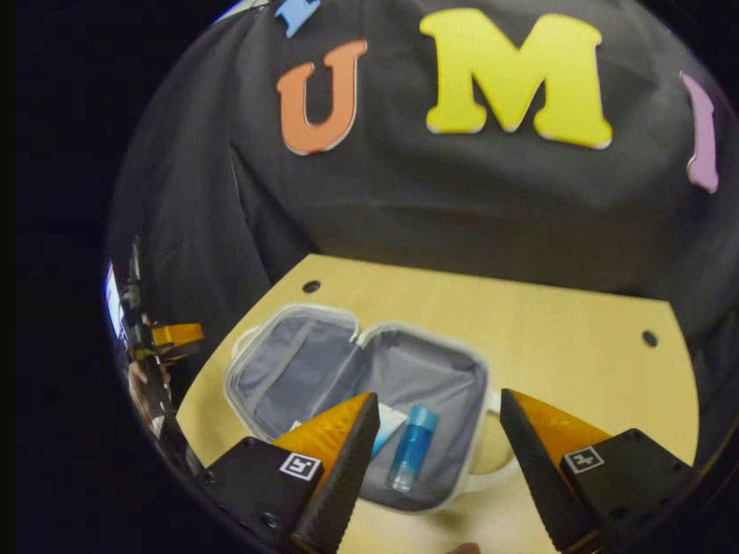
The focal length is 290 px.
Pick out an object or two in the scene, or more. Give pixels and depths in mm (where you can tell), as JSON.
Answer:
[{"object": "white tube", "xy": [390, 420], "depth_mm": 343}, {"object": "wooden table", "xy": [576, 340], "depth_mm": 407}, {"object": "small white suitcase", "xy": [287, 366]}, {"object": "blue bottle", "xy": [411, 446], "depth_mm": 292}]

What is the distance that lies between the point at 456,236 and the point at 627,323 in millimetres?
436

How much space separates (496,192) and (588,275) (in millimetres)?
319

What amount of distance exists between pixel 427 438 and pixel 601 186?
1.973ft

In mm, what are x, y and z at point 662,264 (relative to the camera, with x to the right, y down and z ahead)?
(676, -53, 413)

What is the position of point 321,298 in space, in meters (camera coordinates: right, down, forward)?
(-0.113, 0.053, 0.671)

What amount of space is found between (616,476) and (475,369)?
1.158 ft

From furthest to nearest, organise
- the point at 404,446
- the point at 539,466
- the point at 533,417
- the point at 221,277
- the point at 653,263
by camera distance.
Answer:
the point at 221,277, the point at 653,263, the point at 404,446, the point at 533,417, the point at 539,466

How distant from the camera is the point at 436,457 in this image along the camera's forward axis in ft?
0.94

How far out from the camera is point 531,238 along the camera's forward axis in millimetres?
550

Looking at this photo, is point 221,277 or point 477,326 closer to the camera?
point 477,326

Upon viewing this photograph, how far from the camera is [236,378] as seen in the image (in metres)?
0.45

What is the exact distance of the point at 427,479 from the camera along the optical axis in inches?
10.21

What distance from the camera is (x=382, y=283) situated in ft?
2.17

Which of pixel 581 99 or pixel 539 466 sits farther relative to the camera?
pixel 581 99

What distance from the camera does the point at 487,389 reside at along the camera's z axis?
32.4 centimetres

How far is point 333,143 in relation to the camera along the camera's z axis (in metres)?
0.58

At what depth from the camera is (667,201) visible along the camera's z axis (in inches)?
13.10
